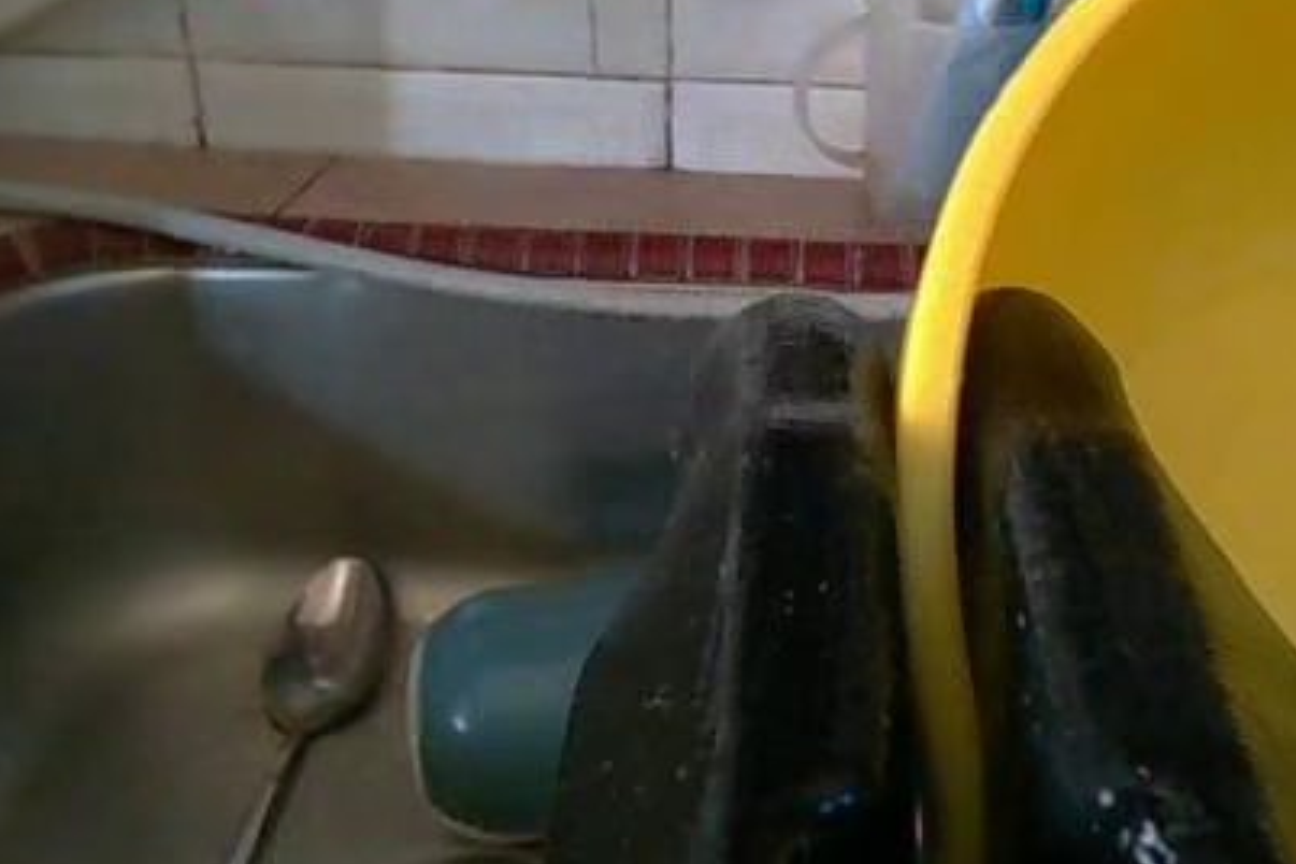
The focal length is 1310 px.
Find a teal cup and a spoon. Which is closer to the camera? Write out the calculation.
Teal cup: at (520, 694), depth ~ 38.6 cm
Spoon: at (327, 639), depth ~ 47.2 cm
Compare the depths: 38.6 < 47.2
Answer: teal cup
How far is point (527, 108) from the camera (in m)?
0.51
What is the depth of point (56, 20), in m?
0.50
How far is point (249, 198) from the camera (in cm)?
48.2
